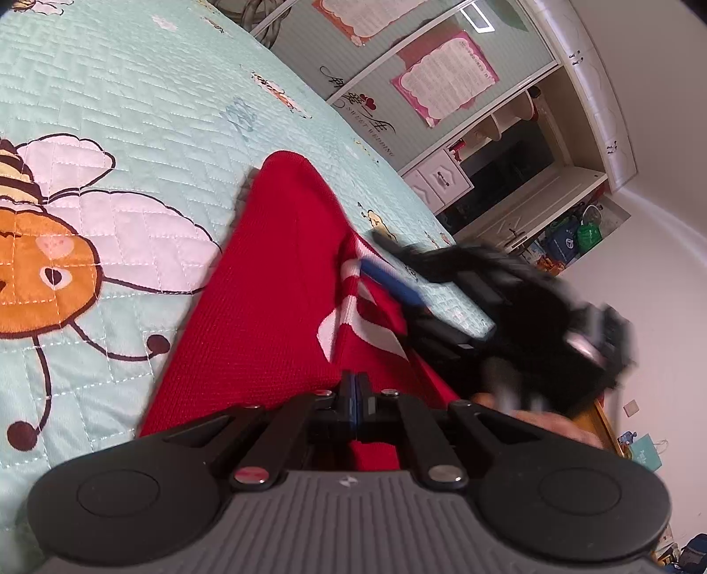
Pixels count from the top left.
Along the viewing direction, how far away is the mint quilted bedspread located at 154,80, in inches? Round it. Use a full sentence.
The range from the camera to the mint quilted bedspread located at 154,80 is 7 inches.
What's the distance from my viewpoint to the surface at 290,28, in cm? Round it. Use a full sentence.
The range from the camera to the surface at 290,28 is 146 centimeters.
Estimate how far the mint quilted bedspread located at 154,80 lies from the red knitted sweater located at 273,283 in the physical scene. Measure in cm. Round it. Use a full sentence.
The direct distance between the red knitted sweater located at 273,283 and the mint quilted bedspread located at 154,80 works out to 22 centimeters.
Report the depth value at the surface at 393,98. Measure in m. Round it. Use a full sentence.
Along the camera's viewing axis, the surface at 393,98 is 1.78 meters out.
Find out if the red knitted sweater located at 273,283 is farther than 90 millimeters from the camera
Yep
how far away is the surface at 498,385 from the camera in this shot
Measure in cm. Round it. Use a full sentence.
Seen from the camera, the surface at 498,385 lies at a depth of 18 centimeters.
